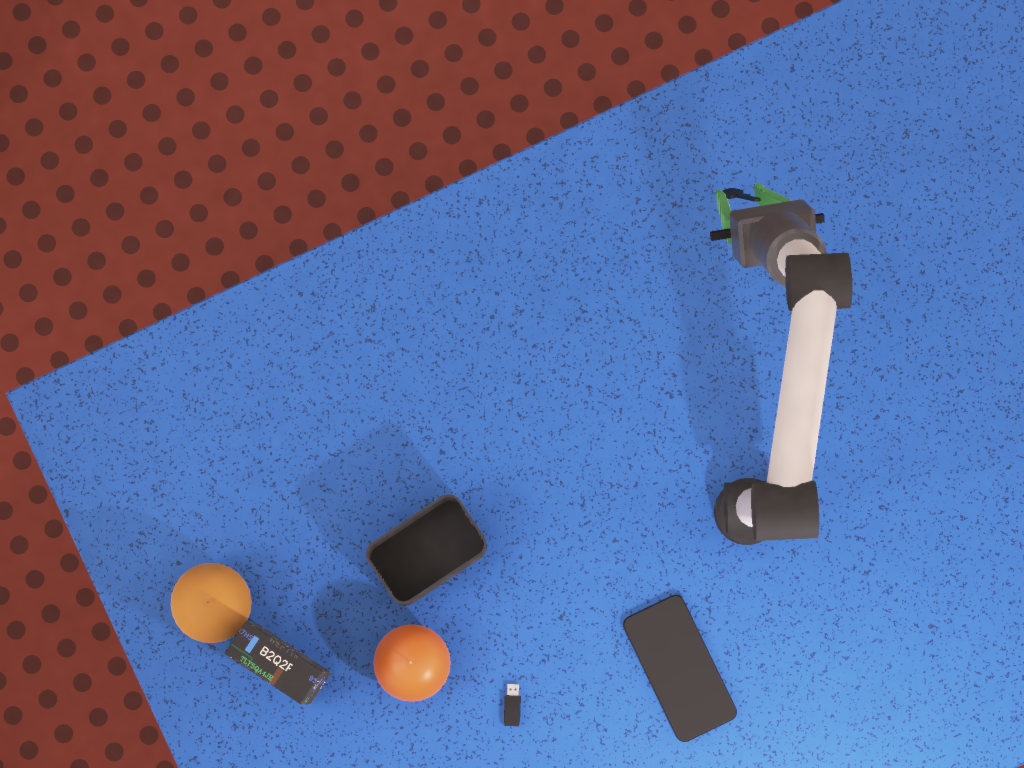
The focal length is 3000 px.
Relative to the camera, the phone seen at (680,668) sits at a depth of 3.10 m.
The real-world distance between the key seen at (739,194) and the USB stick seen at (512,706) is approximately 0.58 m.
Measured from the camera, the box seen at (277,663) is 2.96 m away.
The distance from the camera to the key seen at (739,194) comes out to 3.04 m.
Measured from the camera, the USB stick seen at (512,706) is 3.10 m away.
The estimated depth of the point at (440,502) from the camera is 3.10 m.
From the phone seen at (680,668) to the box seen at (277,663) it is 0.43 m.
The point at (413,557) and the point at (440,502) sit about 0.07 m from each other.
